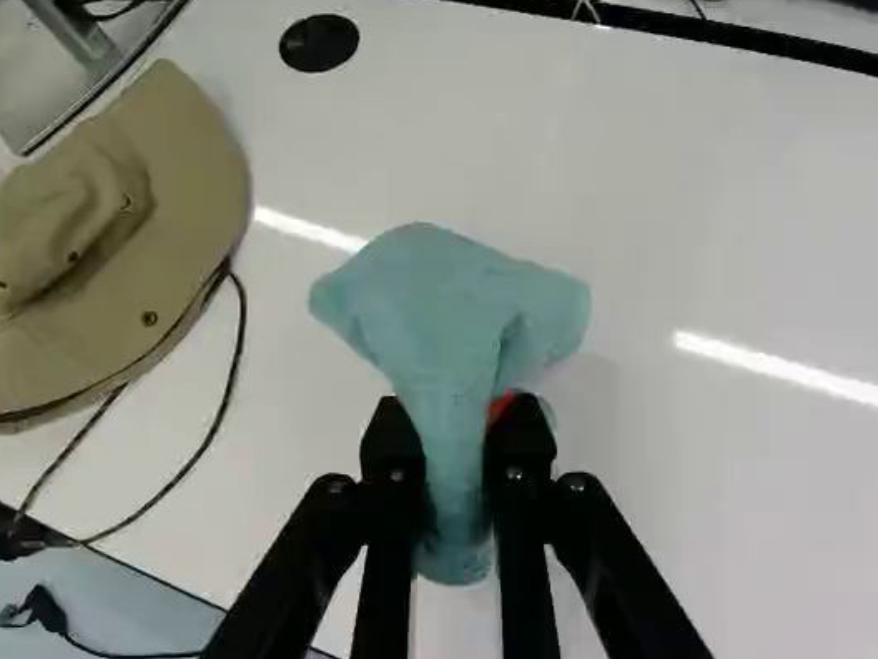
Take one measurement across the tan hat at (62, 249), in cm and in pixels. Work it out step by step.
Actual span ≈ 18.1 cm
Edges: (7, 175), (148, 364)
Span in the image = sqrt((148 - 7)^2 + (364 - 175)^2) = 236 px
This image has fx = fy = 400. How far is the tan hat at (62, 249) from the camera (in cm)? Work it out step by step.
Distance from the camera = focal length * actual span / span in the image = 400 * 18.1 / 236 = 30.7 cm
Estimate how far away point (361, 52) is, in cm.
42.4
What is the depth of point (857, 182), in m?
0.34
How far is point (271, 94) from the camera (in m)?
0.41
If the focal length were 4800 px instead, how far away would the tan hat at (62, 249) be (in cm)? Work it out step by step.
Distance from the camera = focal length * actual span / span in the image = 4800 * 18.1 / 236 = 368.1 cm
